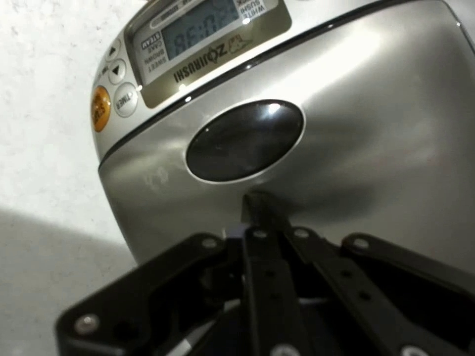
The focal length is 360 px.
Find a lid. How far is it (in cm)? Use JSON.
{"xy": [398, 158], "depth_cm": 16.1}
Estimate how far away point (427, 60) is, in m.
0.152
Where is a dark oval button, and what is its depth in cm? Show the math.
Position in the image: (246, 141)
Edge pixels: (190, 171), (300, 110)
Size in pixels = sqrt((300 - 190)**2 + (171 - 110)**2) = 126 px
Real size ~ 6.1 cm
Depth = focal length * real size / size in pixels = 360 * 6.1 / 126 = 17.4 cm
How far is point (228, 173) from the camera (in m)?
0.181
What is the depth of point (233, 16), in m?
0.181
